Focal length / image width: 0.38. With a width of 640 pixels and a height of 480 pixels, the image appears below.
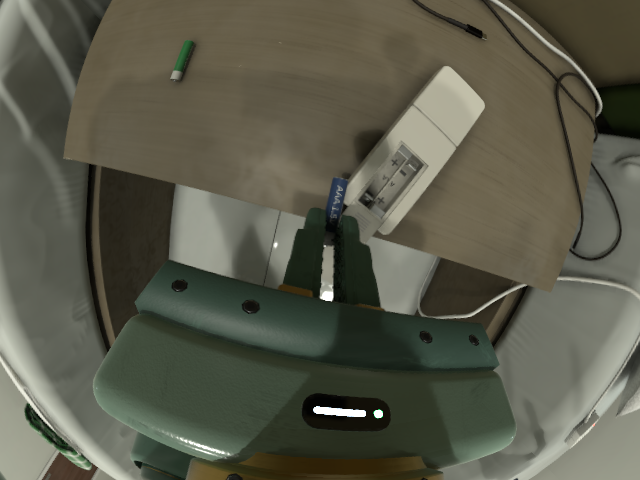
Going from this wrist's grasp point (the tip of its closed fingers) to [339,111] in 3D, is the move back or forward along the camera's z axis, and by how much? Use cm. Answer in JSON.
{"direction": "forward", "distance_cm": 2.8}

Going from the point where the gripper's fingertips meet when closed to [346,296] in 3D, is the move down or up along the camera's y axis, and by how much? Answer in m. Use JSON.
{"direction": "down", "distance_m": 0.031}

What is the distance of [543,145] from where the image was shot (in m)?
0.177

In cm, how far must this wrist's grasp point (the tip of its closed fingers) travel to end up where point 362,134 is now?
9.0

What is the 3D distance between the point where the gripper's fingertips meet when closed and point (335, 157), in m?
0.071

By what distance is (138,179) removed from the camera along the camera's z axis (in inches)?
16.92

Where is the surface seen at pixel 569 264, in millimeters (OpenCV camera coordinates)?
(427, 42, 253)

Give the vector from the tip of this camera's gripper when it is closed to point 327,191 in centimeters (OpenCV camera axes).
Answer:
(0.0, -3.1, 4.8)

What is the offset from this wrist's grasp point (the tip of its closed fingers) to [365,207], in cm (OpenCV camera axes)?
(2.9, -1.6, 3.2)

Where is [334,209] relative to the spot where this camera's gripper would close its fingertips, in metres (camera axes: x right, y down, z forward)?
(0.002, -0.009, -0.005)

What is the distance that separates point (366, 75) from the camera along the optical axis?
170mm

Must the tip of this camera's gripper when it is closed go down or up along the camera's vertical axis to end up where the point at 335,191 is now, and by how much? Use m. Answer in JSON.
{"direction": "up", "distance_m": 0.020}

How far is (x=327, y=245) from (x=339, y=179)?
4.2 cm

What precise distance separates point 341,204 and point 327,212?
0.010 metres

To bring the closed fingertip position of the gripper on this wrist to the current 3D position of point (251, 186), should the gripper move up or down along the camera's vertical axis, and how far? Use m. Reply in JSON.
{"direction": "up", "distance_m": 0.037}

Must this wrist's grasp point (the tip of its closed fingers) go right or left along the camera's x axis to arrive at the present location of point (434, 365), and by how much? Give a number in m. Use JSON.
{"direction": "right", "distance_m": 0.025}

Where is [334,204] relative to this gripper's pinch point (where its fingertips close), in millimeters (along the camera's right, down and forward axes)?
(2, -12, -6)

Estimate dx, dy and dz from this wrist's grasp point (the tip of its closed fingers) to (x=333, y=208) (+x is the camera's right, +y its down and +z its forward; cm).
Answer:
(0.2, -1.0, -0.6)

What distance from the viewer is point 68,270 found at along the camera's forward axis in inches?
11.11
